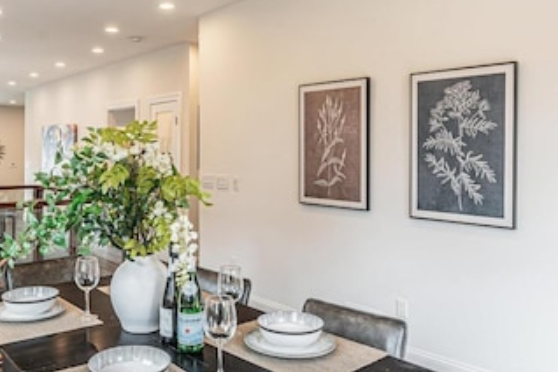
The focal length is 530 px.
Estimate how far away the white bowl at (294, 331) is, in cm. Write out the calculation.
Edge pixels: (257, 324), (323, 329)
True size ~ 21.9 cm
Size in pixels = sqrt((323 - 257)**2 + (329 - 324)**2) = 66 px
Distance from the camera = focal length * true size / size in pixels = 530 * 21.9 / 66 = 175.9 cm
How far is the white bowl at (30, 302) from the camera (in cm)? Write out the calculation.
Edge pixels: (1, 301), (58, 301)
True size ~ 21.8 cm
Size in pixels = 58 - 1 = 57 px
Distance from the camera = focal length * true size / size in pixels = 530 * 21.8 / 57 = 202.7 cm
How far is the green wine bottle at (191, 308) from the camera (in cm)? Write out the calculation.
Edge pixels: (190, 272), (190, 354)
True size ~ 25.4 cm
Size in pixels = 354 - 272 = 82 px
Distance from the camera = focal length * true size / size in pixels = 530 * 25.4 / 82 = 164.2 cm
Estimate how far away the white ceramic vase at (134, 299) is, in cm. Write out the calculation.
Edge pixels: (138, 257), (138, 334)
True size ~ 26.7 cm
Size in pixels = 334 - 257 = 77 px
Distance from the camera = focal length * true size / size in pixels = 530 * 26.7 / 77 = 183.8 cm
